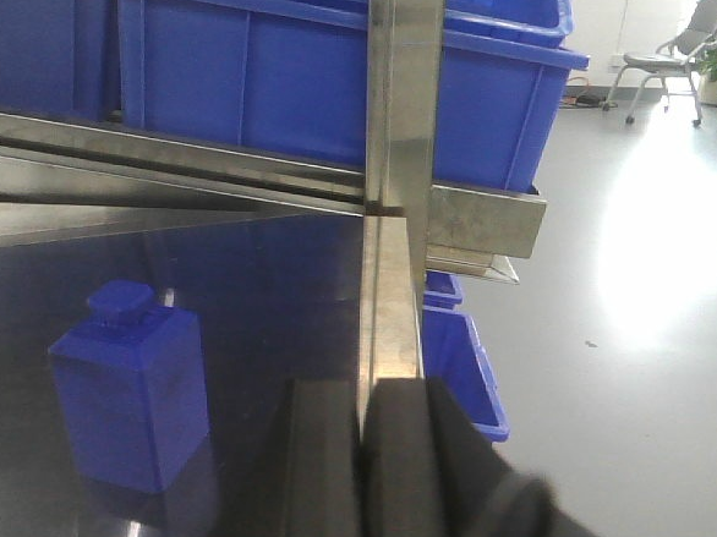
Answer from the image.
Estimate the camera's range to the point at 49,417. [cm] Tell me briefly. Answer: I'd say 30 centimeters.
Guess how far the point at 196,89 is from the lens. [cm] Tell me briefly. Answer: Estimated at 61 centimeters.
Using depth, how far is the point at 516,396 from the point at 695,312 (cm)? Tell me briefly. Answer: My estimate is 79 centimeters.
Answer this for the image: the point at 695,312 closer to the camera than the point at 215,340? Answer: No
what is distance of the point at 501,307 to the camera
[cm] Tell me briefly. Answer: Depth: 190 centimeters.
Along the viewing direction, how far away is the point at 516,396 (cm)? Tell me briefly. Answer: Around 151 centimeters.
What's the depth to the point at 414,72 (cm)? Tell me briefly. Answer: About 53 centimeters.
